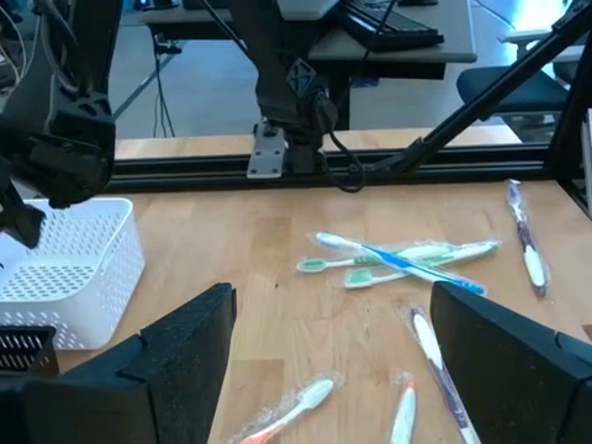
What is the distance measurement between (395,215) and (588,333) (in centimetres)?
23.9

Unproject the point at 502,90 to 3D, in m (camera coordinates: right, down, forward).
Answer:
(0.254, -0.162, 0.491)

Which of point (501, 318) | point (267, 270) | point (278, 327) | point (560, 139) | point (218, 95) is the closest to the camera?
point (501, 318)

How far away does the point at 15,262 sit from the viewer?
47.2cm

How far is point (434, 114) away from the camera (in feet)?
8.332

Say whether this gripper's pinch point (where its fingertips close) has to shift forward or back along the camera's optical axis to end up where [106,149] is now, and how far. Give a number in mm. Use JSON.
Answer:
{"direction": "forward", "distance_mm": 177}

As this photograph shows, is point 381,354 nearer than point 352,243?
Yes

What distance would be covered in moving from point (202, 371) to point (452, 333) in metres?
0.057

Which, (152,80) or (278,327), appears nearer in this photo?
(278,327)

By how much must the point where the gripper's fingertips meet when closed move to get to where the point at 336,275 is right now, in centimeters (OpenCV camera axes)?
(3.5, 3.9, 33.5)

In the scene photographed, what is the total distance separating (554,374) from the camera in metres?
0.062

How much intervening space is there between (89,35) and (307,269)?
0.300m

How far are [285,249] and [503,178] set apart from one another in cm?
33.3

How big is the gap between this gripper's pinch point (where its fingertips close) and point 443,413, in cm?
27.0

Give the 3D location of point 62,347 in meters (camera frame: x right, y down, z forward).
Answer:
(-0.220, 0.118, 0.371)

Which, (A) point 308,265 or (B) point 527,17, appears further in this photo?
(B) point 527,17

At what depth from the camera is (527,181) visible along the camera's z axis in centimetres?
56.4

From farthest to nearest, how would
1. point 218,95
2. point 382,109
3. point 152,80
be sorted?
1. point 152,80
2. point 218,95
3. point 382,109

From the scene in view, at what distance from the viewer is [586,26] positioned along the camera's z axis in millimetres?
447

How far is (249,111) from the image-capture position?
2859mm

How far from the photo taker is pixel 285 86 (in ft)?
1.598

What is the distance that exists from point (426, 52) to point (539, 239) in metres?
0.529

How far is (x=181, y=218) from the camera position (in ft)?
1.778

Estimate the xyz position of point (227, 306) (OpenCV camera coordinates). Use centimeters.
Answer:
(-1.7, 2.0, 9.6)

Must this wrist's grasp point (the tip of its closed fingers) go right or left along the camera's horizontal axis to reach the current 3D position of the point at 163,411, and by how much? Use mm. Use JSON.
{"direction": "left", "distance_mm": 31}

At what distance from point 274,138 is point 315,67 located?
1.048ft

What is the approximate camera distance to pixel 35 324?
34.2 cm
